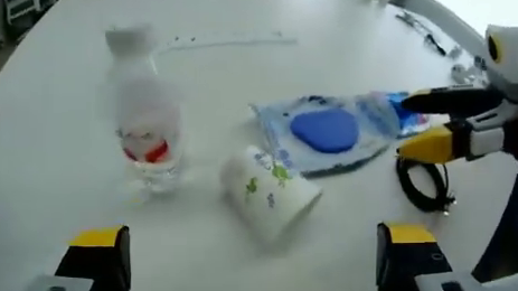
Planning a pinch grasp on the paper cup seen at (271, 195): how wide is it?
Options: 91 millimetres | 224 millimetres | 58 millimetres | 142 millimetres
58 millimetres
